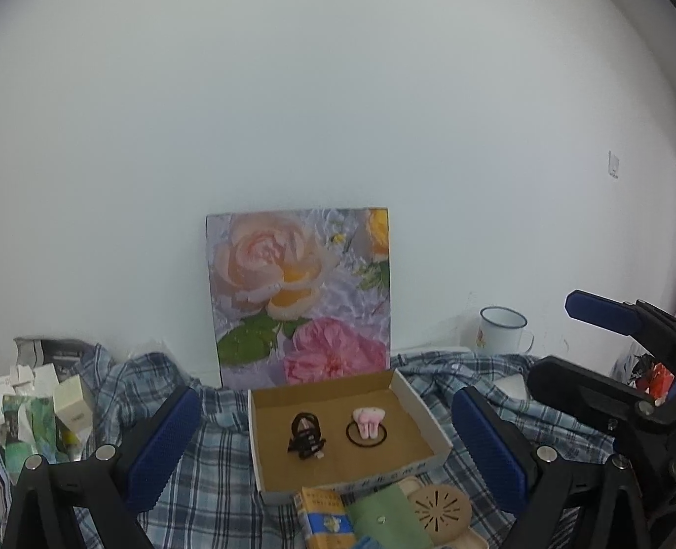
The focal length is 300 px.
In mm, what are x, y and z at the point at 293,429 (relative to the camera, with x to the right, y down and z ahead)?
(-59, 208, 367)

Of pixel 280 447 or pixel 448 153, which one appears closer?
pixel 280 447

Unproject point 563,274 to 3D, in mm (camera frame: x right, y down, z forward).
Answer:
(673, -15, 722)

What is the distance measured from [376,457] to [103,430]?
372 millimetres

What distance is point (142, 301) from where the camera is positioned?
45.3cm

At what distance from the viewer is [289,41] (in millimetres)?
401

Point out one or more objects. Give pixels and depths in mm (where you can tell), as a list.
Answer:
- pink tooth-shaped hair tie (369, 422)
- flower painting (300, 296): 480 mm
- yellow-blue packet (327, 523): 221 mm
- open cardboard box (427, 429): 370 mm
- blue plaid cloth (213, 505): 256 mm
- round tan slotted disc (443, 508): 240 mm

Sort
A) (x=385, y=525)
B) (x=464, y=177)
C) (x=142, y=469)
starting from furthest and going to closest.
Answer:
1. (x=464, y=177)
2. (x=385, y=525)
3. (x=142, y=469)

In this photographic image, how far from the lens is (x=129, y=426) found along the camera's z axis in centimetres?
31.1

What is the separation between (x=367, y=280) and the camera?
0.501m

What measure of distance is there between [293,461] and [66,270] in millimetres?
517

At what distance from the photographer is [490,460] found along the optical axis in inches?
2.79

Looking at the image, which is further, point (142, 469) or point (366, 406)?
point (366, 406)

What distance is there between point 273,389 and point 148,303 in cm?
26.9

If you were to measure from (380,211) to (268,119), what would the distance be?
0.241 m

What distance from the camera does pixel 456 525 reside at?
0.214 m

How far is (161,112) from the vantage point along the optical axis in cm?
38.2

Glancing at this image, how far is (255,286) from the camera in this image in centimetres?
46.4
